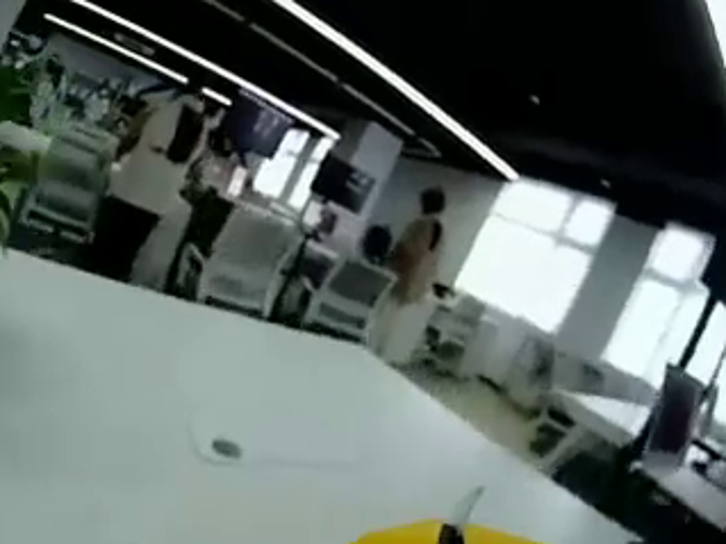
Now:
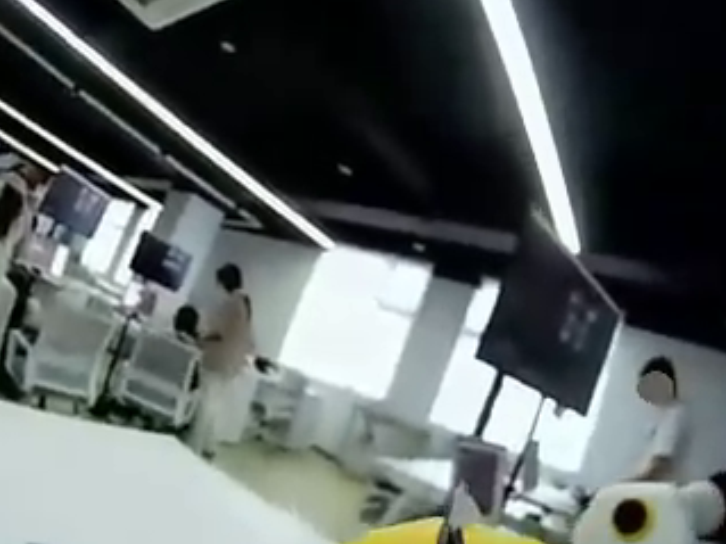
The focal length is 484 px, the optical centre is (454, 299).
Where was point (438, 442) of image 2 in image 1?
[609, 381]
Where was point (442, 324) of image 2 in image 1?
[623, 263]
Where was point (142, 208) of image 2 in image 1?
[318, 136]
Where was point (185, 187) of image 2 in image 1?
[364, 115]
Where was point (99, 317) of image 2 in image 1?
[277, 234]
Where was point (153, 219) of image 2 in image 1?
[329, 147]
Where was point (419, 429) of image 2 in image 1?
[591, 366]
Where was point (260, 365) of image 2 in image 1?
[438, 290]
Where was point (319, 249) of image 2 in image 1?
[503, 180]
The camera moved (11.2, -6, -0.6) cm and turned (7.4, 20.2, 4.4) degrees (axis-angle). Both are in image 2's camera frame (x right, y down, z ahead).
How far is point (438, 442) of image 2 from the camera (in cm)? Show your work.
Same point in image 1: (609, 381)
Lens distortion: small
Corrected for the turn = (609, 381) rotated by (-7.4, -20.2, -4.4) degrees = (443, 436)
Shift in y = 436 - 442 = -6 px, too small to triangulate
Depth by eye ≈ 475.5 cm
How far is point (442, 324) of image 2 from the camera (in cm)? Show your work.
Same point in image 1: (623, 263)
Lens distortion: too large to triangulate
Depth by eye ≈ 540.5 cm
